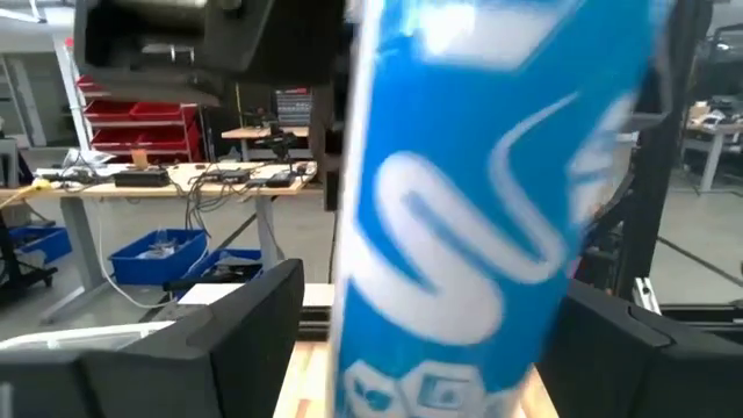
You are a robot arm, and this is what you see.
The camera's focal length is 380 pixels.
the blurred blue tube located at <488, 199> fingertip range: 2.4 inches
